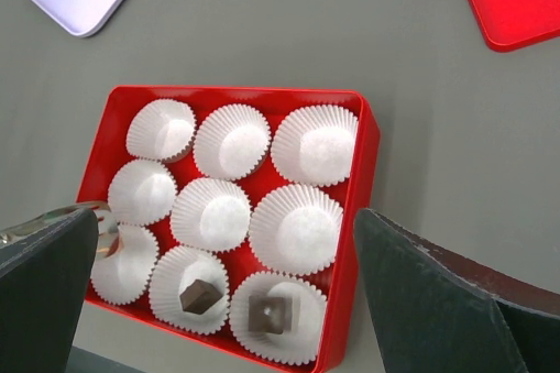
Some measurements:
If you start at the chocolate at 199,295 and move toward the red box at 275,105 in the picture, do you go down or up?
Up.

Would moving right or moving left take the gripper toward the chocolate at 199,295?
Left.

Which side of the jaws is the red box at 275,105 on in the picture, left or right?
Right.

